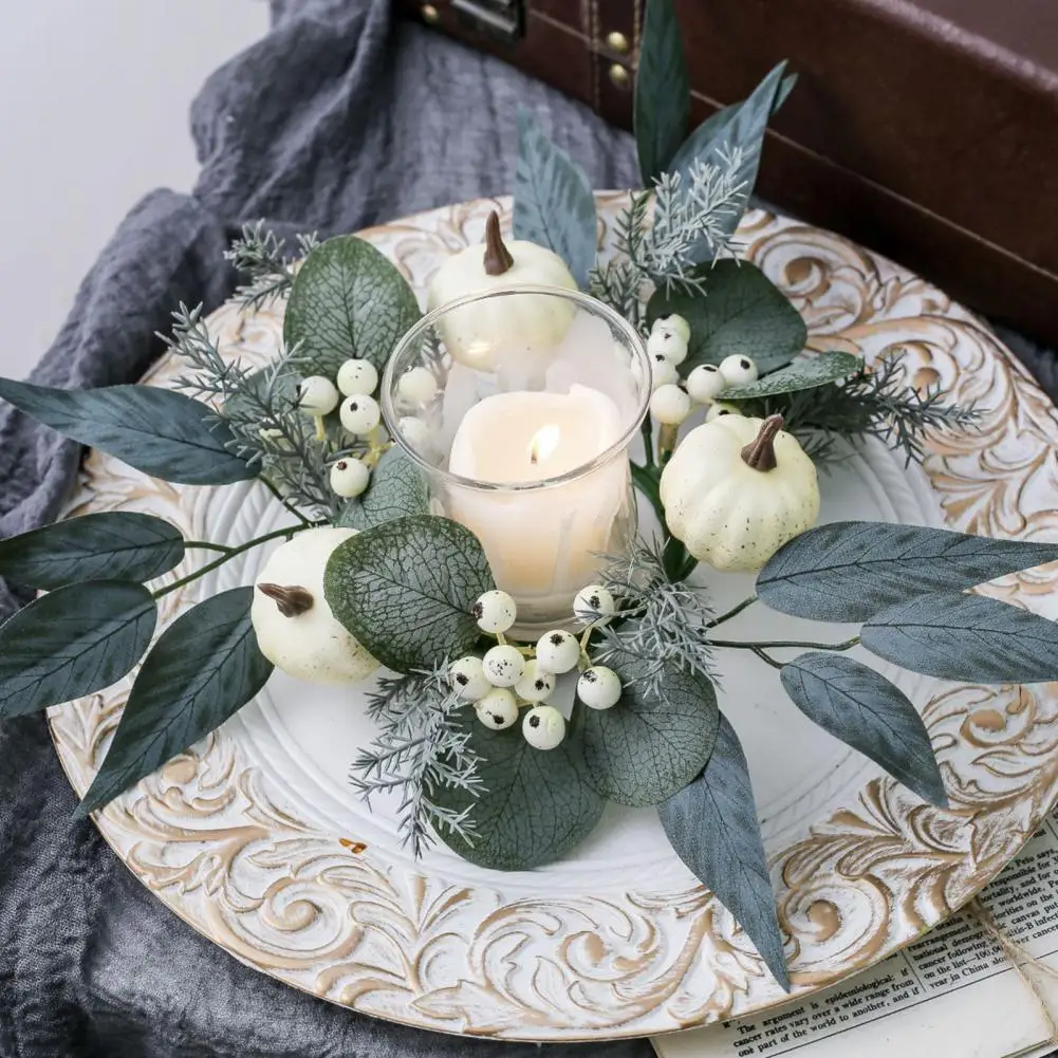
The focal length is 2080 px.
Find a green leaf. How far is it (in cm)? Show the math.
Location: (728, 846)
Endpoints: (722, 717), (783, 987)
Apparent span = √((783 − 722)² + (987 − 717)²) = 277 px
True span ≈ 8.0 cm
Depth = focal length × true span / apparent span = 2080 × 8.0 / 277 = 60.1 cm
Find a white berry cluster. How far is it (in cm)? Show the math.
Location: (534, 669)
Endpoints: (459, 697), (616, 608)
Apparent span = √((616 − 459)² + (697 − 608)²) = 180 px
True span ≈ 5.3 cm
Depth = focal length × true span / apparent span = 2080 × 5.3 / 180 = 61.2 cm
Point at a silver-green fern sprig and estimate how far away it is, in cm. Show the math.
Location: (419, 756)
Endpoints: (408, 673), (431, 842)
Apparent span = √((431 − 408)² + (842 − 673)²) = 171 px
True span ≈ 5.1 cm
Depth = focal length × true span / apparent span = 2080 × 5.1 / 171 = 62.0 cm
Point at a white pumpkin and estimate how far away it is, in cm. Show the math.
Location: (739, 490)
Endpoints: (672, 534), (803, 449)
Apparent span = √((803 − 672)² + (534 − 449)²) = 156 px
True span ≈ 4.6 cm
Depth = focal length × true span / apparent span = 2080 × 4.6 / 156 = 61.3 cm
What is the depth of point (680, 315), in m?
0.706
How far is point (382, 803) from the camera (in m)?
0.659
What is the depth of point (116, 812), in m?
0.654
